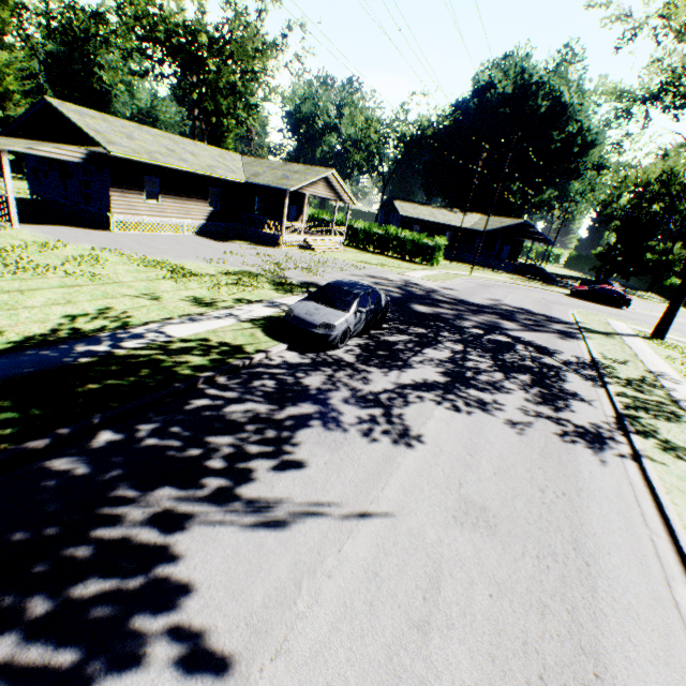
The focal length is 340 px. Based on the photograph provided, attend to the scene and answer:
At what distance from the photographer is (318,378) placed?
8.58 m

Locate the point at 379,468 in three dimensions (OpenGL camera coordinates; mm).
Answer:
(641, -2184, -5949)

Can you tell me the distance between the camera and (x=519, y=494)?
6.00m

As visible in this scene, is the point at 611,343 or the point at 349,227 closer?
the point at 611,343

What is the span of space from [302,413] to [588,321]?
23.1m

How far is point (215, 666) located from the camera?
10.3ft

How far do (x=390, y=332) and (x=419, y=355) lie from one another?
1976 millimetres

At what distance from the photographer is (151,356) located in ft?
25.8

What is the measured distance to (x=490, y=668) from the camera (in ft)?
11.5

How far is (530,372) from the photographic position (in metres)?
11.8

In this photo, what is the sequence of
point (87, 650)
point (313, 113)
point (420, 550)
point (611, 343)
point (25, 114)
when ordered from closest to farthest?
point (87, 650) < point (420, 550) < point (611, 343) < point (25, 114) < point (313, 113)

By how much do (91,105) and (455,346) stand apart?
9595 centimetres

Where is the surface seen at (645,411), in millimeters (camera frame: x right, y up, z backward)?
(9049, -2034, -10250)

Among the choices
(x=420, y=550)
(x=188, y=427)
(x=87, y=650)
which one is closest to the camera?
(x=87, y=650)

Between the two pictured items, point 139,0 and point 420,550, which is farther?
point 139,0

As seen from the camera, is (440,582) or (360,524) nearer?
(440,582)

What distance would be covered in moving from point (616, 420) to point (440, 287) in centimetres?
1588

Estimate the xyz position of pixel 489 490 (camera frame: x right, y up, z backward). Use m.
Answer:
(2.54, -2.56, -5.96)

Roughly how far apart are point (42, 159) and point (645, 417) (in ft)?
115

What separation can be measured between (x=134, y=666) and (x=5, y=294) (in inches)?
440

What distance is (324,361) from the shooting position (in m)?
9.57

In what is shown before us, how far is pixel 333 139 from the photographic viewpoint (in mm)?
79312

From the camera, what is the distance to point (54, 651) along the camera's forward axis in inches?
119
